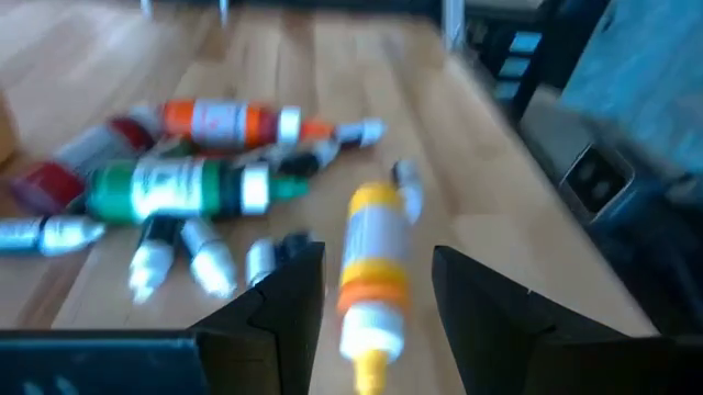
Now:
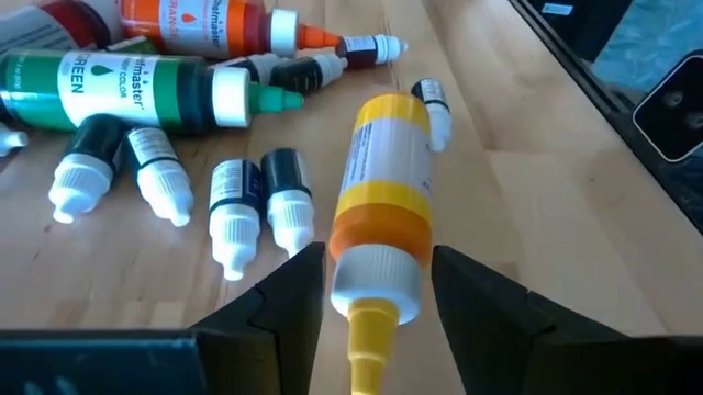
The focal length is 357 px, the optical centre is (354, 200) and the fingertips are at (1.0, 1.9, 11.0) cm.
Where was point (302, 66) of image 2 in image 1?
[305, 159]
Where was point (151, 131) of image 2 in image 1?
[199, 220]
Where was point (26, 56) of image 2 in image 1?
[109, 170]
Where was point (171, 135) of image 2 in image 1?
[213, 221]
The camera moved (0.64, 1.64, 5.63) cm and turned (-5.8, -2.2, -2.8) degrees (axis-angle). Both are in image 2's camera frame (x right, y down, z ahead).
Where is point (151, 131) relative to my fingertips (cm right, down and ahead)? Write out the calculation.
Match in image 1: (199, 220)
Lens distortion: small
Corrected for the turn = (199, 220) rotated by (5.8, 2.2, 2.8) degrees = (215, 177)
Disparity in x = 215 − 151 = 64 px
Pixels from centre = 215 − 354 = -139 px
Depth = (focal length × move right − pixels from centre × move ahead) ÷ disparity = (357 × 0.64 − (-139) × 5.63) ÷ 64 = (228.48 − (-782.57)) ÷ 64 = 1011.05 ÷ 64 = 15.8 cm
Right of the camera = (x − centre x) × depth ÷ focal length = (151 − 354) × 15.8 ÷ 357 = -9.0 cm
Down from the camera = (y − centre y) × depth ÷ focal length = (131 − 200) × 15.8 ÷ 357 = -3.1 cm
From the fingertips = (right, down, depth) − fingertips = (-9.0, -3.1, 15.8) − (1.0, 1.9, 11.0) = (-10.0, -5.0, 4.8) cm
Would closing now pinch that exact spot? no
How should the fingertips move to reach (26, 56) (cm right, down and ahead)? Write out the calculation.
Match in image 1: (109, 170)
Lens distortion: small
Corrected for the turn = (109, 170) rotated by (5.8, 2.2, 2.8) degrees = (128, 123)
Disparity in x = 128 − 26 = 102 px
Pixels from centre = 128 − 354 = -226 px
Depth = (focal length × move right − pixels from centre × move ahead) ÷ disparity = (357 × 0.64 − (-226) × 5.63) ÷ 102 = (228.48 − (-1272.38)) ÷ 102 = 1500.86 ÷ 102 = 14.7 cm
Right of the camera = (x − centre x) × depth ÷ focal length = (26 − 354) × 14.7 ÷ 357 = -13.5 cm
Down from the camera = (y − centre y) × depth ÷ focal length = (56 − 200) × 14.7 ÷ 357 = -5.9 cm
From the fingertips = (right, down, depth) − fingertips = (-13.5, -5.9, 14.7) − (1.0, 1.9, 11.0) = (-14.5, -7.8, 3.7) cm
Would closing now pinch that exact spot? no
